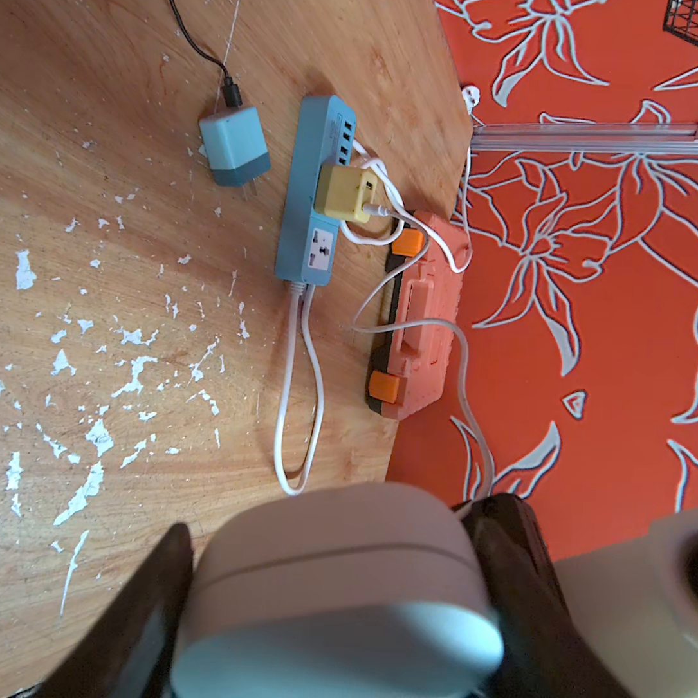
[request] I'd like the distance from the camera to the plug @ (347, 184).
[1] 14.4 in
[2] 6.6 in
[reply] [1]
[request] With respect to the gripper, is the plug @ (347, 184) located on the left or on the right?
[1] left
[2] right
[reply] [2]
